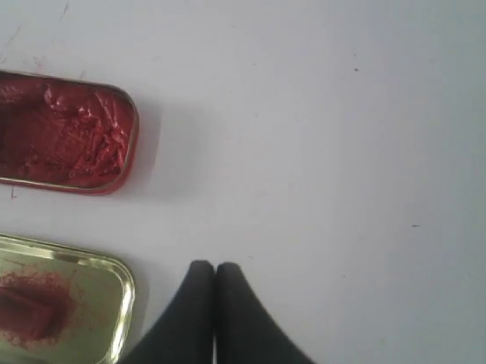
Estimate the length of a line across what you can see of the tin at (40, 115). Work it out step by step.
True size ≈ 8.2 cm
Opposite edges: (32, 186), (46, 76)
Size in the image = √((46 - 32)² + (186 - 76)²) = 111 px
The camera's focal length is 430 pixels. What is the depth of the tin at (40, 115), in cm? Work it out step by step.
Distance from the camera = focal length · true size / size in the image = 430 · 8.2 / 111 = 31.8 cm
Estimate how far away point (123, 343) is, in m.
0.289
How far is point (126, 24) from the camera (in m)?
0.360
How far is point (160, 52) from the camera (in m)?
0.354
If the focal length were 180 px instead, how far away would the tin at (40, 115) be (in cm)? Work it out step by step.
Distance from the camera = focal length · true size / size in the image = 180 · 8.2 / 111 = 13.3 cm
